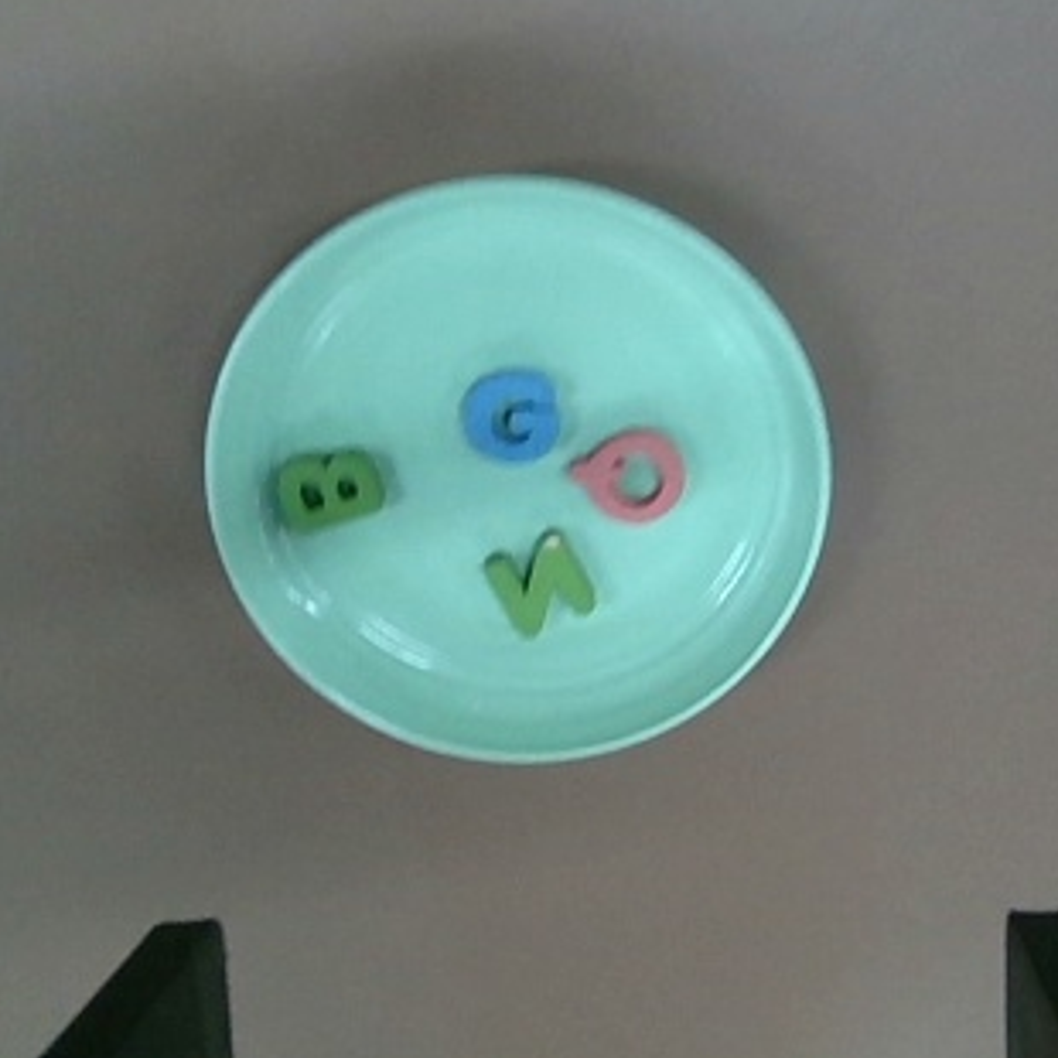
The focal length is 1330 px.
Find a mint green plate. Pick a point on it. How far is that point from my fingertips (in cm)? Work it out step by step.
Where the fingertips would meet: at (616, 940), depth ≈ 16.4 cm
Mint green plate: at (459, 281), depth ≈ 42.1 cm
Ahead = object depth - fingertip depth = 42.1 - 16.4 = 25.7 cm
Right of the fingertips ≈ -6.7 cm
Down from the fingertips ≈ -11.6 cm
Total distance = √(ahead² + right² + down²) = √(25.7² + (-6.7)² + (-11.6)²) = 29.0 cm
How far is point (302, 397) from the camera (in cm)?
43.0
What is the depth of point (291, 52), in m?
0.399
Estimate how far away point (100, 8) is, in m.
0.392
